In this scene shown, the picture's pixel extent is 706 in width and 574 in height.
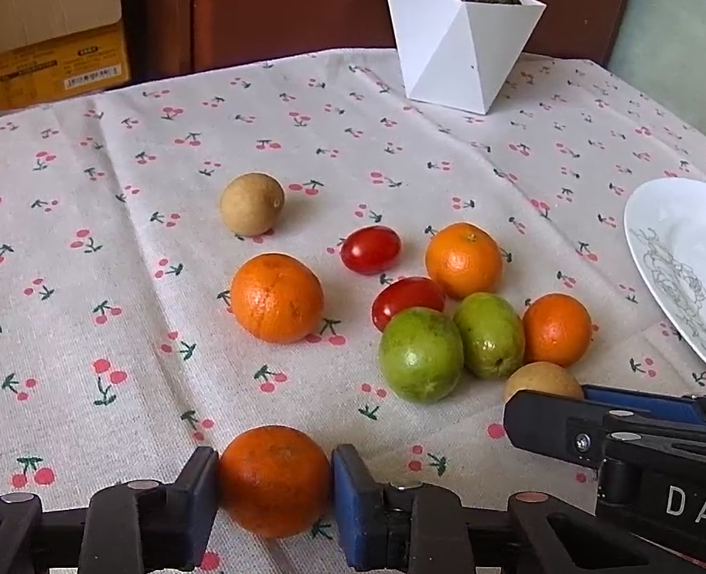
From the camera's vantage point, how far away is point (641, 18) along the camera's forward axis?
51.1 cm

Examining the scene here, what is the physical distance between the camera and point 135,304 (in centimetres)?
20.7

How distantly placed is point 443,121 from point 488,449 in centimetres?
24.4

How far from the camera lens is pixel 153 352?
0.192 m

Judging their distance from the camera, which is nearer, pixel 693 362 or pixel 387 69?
pixel 693 362

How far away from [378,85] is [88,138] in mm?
205

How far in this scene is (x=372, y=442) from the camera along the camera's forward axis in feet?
0.599

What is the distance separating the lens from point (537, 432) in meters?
0.168

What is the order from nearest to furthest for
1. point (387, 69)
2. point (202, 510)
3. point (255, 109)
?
point (202, 510) < point (255, 109) < point (387, 69)

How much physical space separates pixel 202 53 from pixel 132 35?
0.178 meters

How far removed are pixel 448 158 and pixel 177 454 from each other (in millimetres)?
229

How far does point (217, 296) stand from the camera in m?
0.218

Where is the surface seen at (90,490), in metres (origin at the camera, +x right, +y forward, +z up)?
(-0.076, 0.150, -0.060)

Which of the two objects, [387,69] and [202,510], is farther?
[387,69]

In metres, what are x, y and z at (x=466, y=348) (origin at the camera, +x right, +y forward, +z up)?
(0.040, 0.202, -0.021)

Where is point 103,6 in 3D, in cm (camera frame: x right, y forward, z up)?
(-19.7, 40.3, 23.5)

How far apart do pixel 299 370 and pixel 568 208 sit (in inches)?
7.72

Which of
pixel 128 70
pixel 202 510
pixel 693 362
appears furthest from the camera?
pixel 128 70

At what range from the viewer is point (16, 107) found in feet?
1.415

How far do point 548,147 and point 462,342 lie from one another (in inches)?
8.97

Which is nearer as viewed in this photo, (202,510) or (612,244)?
(202,510)

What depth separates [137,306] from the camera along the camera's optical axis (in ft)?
0.676

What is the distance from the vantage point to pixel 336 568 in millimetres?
149
